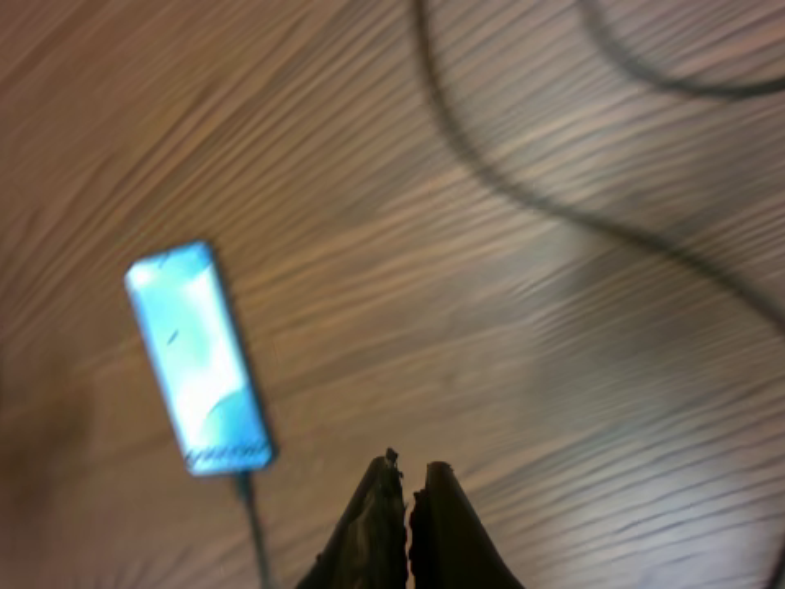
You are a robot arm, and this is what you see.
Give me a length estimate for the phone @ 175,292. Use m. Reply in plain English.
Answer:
End to end, the phone @ 175,292 spans about 0.159 metres.
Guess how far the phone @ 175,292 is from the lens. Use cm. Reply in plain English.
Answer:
The distance from the camera to the phone @ 175,292 is 35.8 centimetres.
